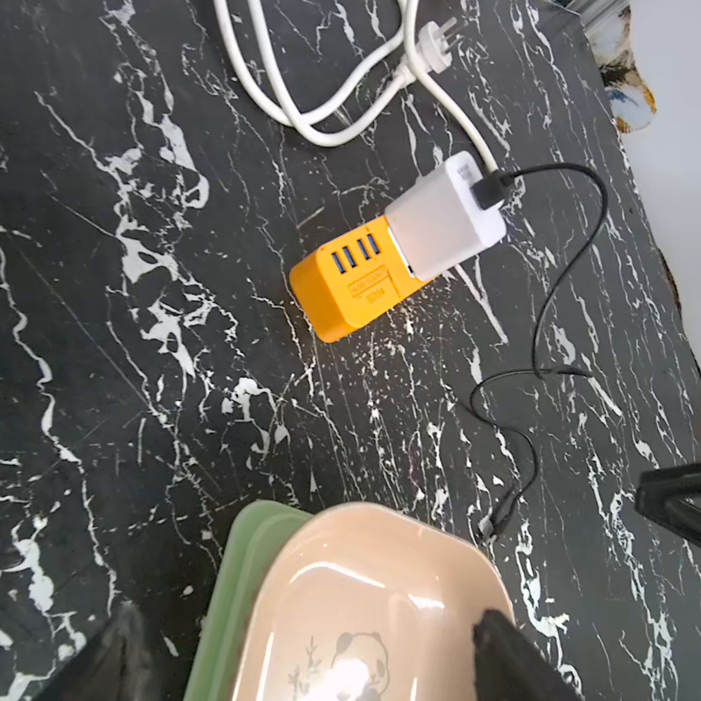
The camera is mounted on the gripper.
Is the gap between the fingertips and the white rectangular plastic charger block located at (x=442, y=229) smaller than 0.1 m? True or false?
False
